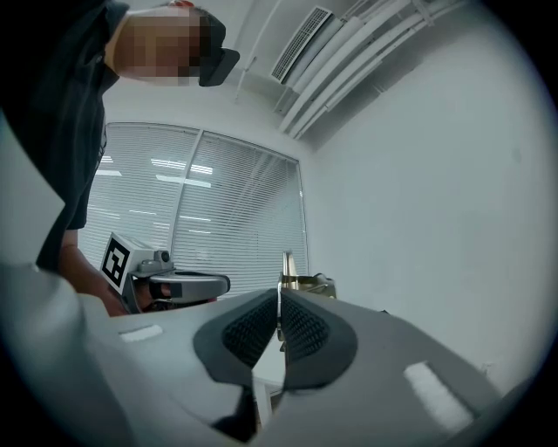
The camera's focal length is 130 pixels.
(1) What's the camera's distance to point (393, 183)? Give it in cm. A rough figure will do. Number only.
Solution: 82
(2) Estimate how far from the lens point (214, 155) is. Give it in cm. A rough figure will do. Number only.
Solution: 97
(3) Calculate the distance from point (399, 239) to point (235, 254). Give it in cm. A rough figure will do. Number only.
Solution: 119
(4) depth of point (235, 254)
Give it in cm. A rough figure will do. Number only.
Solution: 89
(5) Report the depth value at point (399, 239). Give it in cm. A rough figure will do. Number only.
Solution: 76
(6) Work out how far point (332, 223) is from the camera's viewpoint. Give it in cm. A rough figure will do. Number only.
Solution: 132
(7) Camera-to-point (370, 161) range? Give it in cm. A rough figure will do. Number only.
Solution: 100
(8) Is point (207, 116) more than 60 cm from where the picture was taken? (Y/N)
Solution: Y
